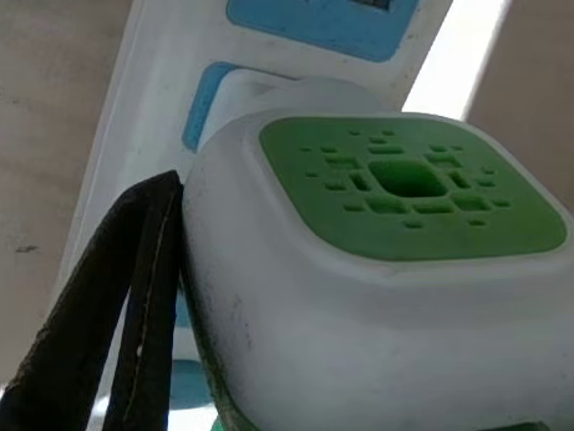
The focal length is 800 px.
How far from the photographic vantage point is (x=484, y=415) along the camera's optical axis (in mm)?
87

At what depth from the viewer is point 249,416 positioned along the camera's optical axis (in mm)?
91

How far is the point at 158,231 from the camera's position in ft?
0.36

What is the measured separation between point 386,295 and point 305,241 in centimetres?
1.2

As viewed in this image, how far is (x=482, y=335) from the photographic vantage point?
8.6cm

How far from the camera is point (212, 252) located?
103 mm

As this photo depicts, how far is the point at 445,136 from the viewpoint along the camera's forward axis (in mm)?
117

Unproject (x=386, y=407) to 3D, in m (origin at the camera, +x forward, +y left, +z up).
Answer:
(0.084, -0.011, -0.021)

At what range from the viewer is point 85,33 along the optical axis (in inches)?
7.81

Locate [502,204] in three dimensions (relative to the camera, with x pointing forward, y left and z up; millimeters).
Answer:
(103, -28, 1)

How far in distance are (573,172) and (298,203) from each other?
19.3 centimetres

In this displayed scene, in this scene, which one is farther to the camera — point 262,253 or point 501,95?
point 501,95

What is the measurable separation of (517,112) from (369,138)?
150 mm

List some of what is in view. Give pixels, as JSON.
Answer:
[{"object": "strip", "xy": [166, 45]}]

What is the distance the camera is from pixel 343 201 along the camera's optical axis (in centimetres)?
10.0
